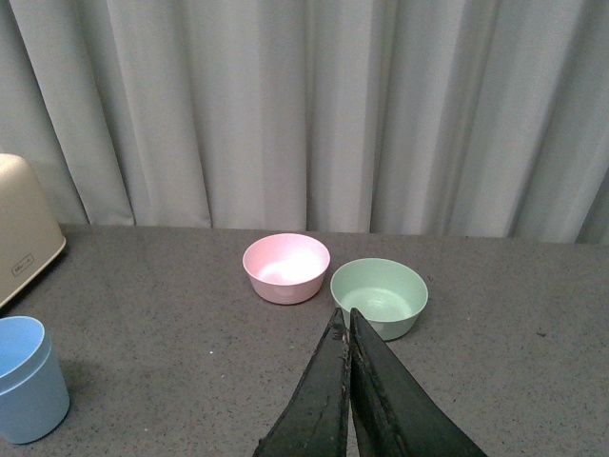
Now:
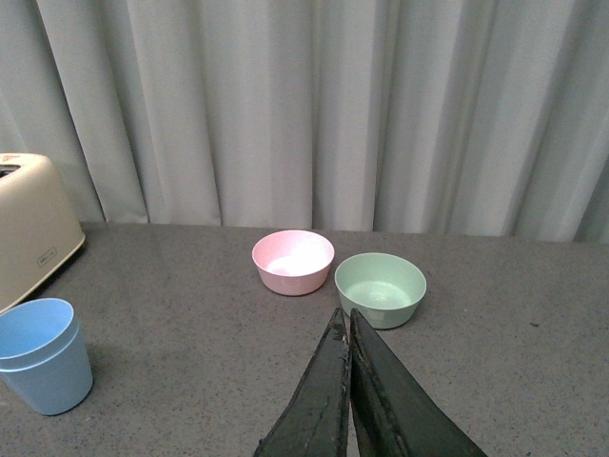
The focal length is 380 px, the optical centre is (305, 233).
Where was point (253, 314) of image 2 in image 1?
[244, 325]
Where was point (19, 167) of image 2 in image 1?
out of view
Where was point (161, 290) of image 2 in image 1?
[146, 299]
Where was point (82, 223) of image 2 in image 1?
[63, 226]
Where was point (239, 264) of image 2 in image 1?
[229, 269]
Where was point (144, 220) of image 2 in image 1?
[129, 222]
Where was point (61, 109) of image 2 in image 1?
[37, 106]
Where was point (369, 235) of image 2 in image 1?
[366, 237]
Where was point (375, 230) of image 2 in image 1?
[372, 232]
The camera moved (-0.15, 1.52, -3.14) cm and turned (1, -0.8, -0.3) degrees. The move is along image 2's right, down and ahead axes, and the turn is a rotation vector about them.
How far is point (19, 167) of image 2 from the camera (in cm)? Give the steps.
Same point in image 1: out of view, so can't triangulate
Depth ≈ 53.9 cm
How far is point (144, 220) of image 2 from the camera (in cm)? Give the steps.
Same point in image 1: (129, 222)
Lens distortion: small
Corrected for the turn = (129, 222) rotated by (-1, 0.8, 0.3) degrees = (136, 228)
Shift in x = 136 - 144 = -8 px, too small to triangulate
Depth ≈ 72.8 cm
